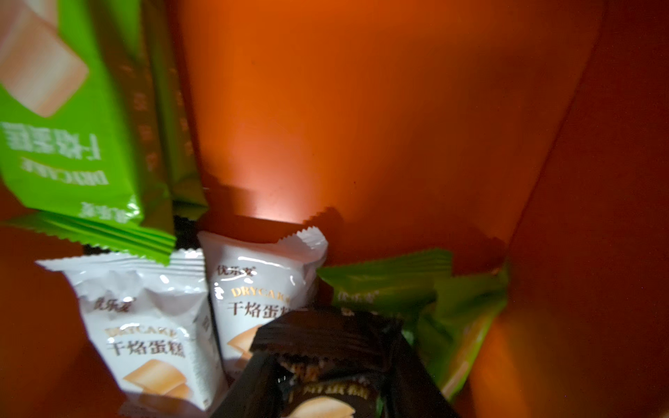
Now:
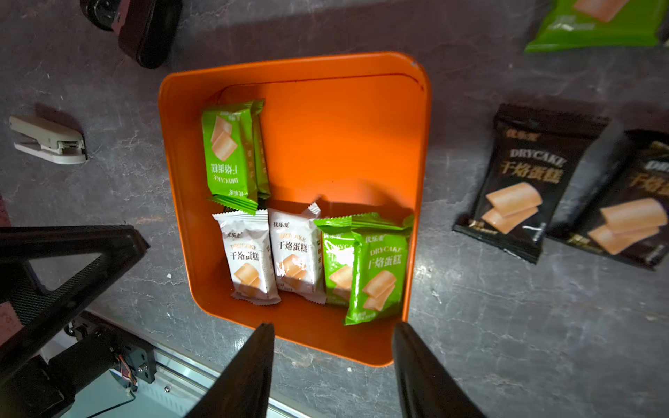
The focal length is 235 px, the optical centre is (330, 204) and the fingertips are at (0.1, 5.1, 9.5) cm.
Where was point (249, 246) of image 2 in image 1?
[158, 330]
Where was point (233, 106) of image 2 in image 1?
out of view
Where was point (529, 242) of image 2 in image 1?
out of view
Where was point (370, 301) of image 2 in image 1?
out of view
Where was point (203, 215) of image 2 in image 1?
[9, 256]
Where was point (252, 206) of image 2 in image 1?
[159, 242]
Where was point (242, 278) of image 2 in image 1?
[145, 385]
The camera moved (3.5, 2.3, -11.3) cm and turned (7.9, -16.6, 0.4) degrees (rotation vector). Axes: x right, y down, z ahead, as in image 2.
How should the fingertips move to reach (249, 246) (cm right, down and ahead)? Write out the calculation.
In image 1: (158, 330)
Lens distortion: small
Corrected for the turn = (158, 330) rotated by (-7.9, 16.6, -0.4) degrees = (238, 353)
Shift in y = 353 - 246 = 107 px
Pixels from centre = 353 - 204 = 149 px
Depth = (focal length · move down - pixels from centre · move ahead) / shift = (235 · 2.3 - 149 · (-11.3)) / 107 = (540.5 - (-1683.7)) / 107 = 2224.2 / 107 = 20.8 cm
Right of the camera ≈ -7.1 cm
Down from the camera ≈ 3.4 cm
From the fingertips = (right, down, depth) - fingertips = (-7.1, 3.4, 20.8) - (0.1, 5.1, 9.5) = (-7.2, -1.7, 11.3) cm
If I closed now, would that point be between the fingertips? no
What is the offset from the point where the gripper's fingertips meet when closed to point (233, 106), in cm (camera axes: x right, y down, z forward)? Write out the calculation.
In image 1: out of view, so can't triangulate
Estimated depth ≈ 18.5 cm
Right of the camera ≈ -7.6 cm
Down from the camera ≈ -7.2 cm
From the fingertips = (right, down, depth) - fingertips = (-7.6, -7.2, 18.5) - (0.1, 5.1, 9.5) = (-7.7, -12.3, 9.0) cm
If I closed now, would that point be between the fingertips? no
